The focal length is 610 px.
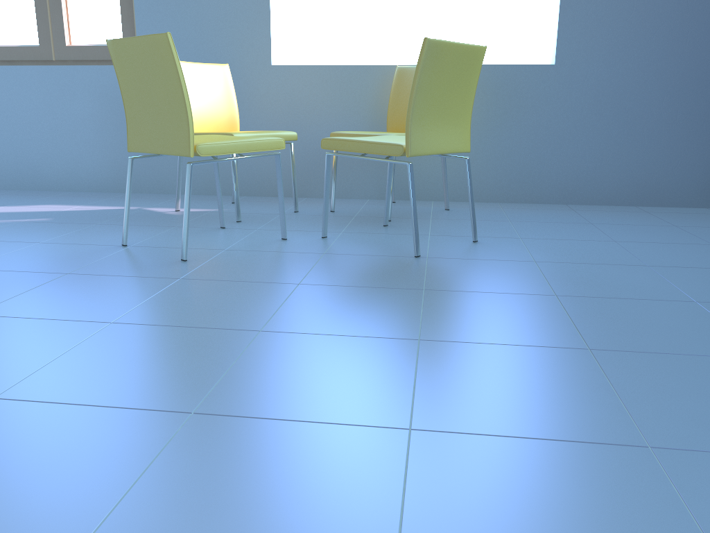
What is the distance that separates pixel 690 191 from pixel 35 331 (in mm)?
3093

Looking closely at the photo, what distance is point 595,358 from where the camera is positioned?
1232 mm

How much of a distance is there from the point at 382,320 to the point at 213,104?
1931 mm

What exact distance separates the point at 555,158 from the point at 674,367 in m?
2.22

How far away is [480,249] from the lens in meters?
2.20

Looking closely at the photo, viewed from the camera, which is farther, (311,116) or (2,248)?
(311,116)

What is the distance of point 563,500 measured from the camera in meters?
0.78

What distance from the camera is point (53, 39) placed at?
349 cm

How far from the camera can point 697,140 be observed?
3.11 m

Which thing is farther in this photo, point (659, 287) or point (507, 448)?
point (659, 287)

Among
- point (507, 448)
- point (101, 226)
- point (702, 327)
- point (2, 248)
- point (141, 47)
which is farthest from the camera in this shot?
point (101, 226)

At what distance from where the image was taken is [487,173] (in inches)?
130

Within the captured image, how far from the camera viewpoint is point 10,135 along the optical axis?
142 inches

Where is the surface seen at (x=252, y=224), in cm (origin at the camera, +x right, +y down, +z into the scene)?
(-44, -18, 265)

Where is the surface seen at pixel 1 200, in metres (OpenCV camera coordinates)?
(-1.89, -0.35, 3.29)

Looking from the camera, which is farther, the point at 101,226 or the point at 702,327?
the point at 101,226

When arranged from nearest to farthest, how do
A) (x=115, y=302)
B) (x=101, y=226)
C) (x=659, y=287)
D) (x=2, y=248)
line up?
(x=115, y=302)
(x=659, y=287)
(x=2, y=248)
(x=101, y=226)

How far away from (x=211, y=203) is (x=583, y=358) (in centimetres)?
239

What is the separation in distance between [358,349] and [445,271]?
0.69 metres

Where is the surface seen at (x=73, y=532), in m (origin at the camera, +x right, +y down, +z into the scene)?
(-0.33, 0.31, 0.71)

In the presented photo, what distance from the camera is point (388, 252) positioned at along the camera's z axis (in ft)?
7.03

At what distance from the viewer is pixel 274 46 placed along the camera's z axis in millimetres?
3345

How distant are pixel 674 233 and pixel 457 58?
1.22m
